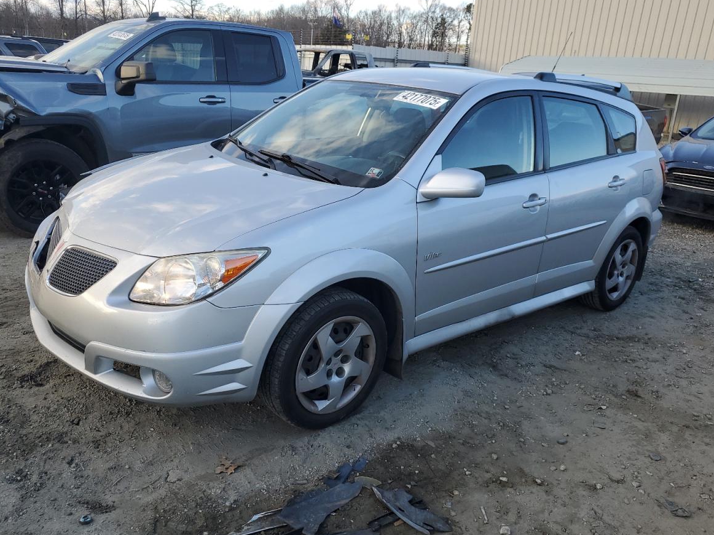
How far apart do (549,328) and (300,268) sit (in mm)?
2626

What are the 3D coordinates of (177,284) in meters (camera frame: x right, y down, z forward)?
(-0.77, 0.07, 2.60)

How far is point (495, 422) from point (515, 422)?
0.39ft

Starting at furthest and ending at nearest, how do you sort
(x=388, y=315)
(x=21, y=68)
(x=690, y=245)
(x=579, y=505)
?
1. (x=690, y=245)
2. (x=21, y=68)
3. (x=388, y=315)
4. (x=579, y=505)

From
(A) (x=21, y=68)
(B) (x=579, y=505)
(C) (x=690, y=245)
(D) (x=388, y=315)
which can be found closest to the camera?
(B) (x=579, y=505)

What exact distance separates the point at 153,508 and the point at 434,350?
2.14m

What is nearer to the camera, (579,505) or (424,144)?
(579,505)

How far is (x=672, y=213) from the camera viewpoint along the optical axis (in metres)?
8.80

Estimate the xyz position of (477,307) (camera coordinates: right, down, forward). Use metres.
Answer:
(0.75, 0.25, 3.73)

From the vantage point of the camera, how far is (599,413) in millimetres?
3524

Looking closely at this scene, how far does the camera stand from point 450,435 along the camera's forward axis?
10.5ft

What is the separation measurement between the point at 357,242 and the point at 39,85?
419cm

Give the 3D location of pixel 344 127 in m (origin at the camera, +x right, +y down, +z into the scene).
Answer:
(-0.08, -0.86, 3.70)

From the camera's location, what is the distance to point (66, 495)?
2.58 metres

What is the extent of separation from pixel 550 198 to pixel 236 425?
2406mm

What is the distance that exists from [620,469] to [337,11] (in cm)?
7076

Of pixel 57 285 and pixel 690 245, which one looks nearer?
pixel 57 285

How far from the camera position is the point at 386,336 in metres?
3.23

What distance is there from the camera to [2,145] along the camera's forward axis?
216 inches

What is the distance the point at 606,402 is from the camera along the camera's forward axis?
144 inches

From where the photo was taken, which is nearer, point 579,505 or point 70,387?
point 579,505

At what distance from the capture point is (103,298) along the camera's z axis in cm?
263

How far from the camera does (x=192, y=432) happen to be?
307 cm
